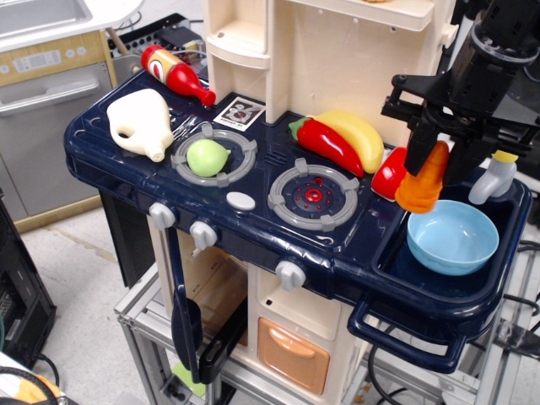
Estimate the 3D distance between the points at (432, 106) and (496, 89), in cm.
4.2
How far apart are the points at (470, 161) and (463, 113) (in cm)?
4.0
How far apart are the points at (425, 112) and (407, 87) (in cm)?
2.3
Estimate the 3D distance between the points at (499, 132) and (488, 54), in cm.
6.7
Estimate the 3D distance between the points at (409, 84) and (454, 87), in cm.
2.7
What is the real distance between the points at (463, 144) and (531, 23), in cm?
10.6
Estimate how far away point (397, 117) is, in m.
0.35
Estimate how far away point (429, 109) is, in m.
0.34
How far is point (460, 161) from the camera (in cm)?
35.5
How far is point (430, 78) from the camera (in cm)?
34.0
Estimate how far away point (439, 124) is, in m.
0.34
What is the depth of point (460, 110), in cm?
32.4
